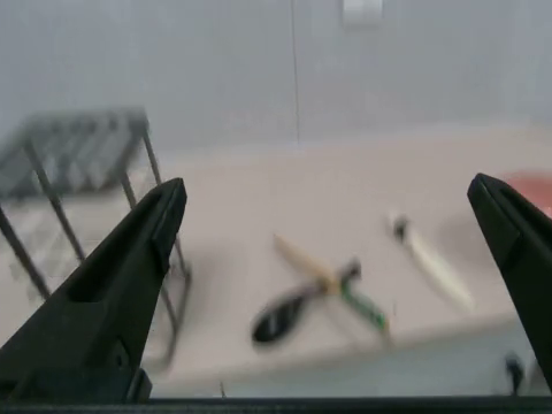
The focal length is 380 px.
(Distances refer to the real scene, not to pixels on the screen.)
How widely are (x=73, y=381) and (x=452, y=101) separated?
1.009m

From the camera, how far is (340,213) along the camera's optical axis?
610mm

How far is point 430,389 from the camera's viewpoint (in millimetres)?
444

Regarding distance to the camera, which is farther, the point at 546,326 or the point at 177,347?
the point at 177,347

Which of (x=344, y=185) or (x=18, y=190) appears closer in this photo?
(x=18, y=190)

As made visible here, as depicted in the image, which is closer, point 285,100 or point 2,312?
point 2,312

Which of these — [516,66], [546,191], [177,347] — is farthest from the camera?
[516,66]

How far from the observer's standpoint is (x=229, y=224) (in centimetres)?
61.2

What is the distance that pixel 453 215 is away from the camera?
56.8cm

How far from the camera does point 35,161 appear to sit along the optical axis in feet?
1.107

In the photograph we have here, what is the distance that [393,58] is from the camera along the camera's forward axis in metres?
0.832

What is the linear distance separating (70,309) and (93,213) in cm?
67.6

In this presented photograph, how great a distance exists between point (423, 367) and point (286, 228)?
0.900ft

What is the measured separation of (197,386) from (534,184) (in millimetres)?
525

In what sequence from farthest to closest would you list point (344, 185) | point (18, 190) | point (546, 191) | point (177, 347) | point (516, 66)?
point (516, 66) > point (344, 185) > point (546, 191) > point (177, 347) > point (18, 190)

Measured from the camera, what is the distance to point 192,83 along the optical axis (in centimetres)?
79.9

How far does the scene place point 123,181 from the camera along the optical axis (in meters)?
0.312

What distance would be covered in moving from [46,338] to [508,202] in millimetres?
118

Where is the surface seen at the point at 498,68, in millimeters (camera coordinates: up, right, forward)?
(344, 551, 880)

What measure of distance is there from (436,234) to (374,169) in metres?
0.258

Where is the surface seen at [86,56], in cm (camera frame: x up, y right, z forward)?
(29.1, -36.3, 75.1)

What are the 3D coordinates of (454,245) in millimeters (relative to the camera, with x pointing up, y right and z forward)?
(-53, 250, 501)

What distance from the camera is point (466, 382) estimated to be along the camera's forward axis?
44.9 cm
